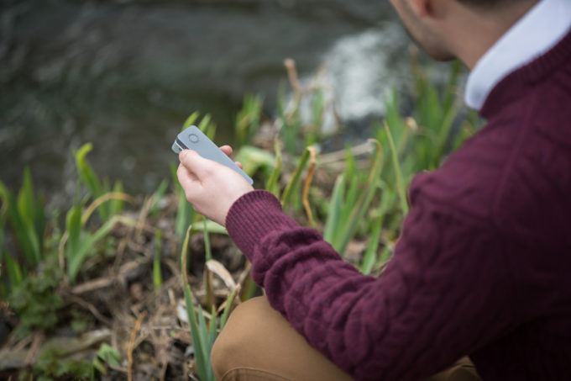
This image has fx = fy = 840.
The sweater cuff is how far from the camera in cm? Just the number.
105.6
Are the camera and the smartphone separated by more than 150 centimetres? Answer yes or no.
no
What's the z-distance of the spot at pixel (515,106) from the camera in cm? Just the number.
90.4
